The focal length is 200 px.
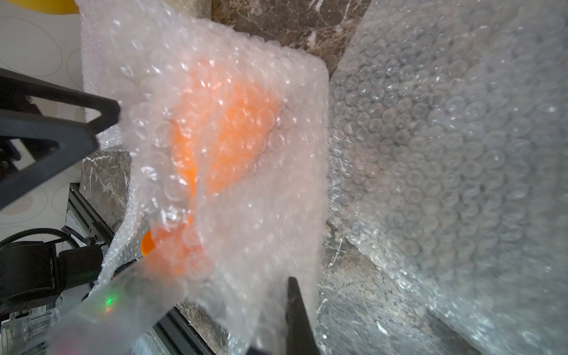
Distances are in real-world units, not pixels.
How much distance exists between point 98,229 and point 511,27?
0.636 m

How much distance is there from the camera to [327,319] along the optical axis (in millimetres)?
169

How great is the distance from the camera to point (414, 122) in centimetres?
13.5

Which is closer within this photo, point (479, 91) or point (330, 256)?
point (479, 91)

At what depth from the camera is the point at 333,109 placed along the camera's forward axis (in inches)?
6.54

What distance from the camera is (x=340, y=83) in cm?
16.4

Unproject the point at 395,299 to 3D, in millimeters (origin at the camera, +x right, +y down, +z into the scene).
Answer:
(80, 82, 142)

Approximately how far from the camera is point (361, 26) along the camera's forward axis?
15.9 cm

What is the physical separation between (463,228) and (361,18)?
0.528ft

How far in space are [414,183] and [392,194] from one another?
0.58 inches

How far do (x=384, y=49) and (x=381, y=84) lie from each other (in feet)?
0.080

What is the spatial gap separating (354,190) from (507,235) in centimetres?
8.5

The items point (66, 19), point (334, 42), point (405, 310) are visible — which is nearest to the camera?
point (405, 310)

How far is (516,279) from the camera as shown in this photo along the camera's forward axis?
0.354 feet

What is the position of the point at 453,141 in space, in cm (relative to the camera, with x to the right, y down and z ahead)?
(10.6, -2.0, 12.3)

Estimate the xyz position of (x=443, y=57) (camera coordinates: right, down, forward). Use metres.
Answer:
(0.104, -0.072, 0.129)

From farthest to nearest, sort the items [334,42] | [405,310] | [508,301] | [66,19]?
[66,19], [334,42], [405,310], [508,301]

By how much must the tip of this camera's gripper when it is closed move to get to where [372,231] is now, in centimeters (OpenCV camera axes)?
(6.6, -1.2, 5.3)

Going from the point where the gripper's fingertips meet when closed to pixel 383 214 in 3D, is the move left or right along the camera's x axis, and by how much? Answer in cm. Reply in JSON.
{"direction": "right", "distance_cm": 7.3}

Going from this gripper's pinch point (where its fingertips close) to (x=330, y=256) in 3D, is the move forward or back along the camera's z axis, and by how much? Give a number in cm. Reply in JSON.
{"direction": "forward", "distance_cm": 7.2}

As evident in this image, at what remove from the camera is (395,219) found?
0.140 meters

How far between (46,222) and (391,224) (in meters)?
0.829

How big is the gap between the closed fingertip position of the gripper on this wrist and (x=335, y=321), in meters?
0.103

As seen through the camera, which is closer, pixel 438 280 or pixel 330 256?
pixel 438 280

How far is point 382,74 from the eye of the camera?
14.8 cm

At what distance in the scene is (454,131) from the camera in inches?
4.86
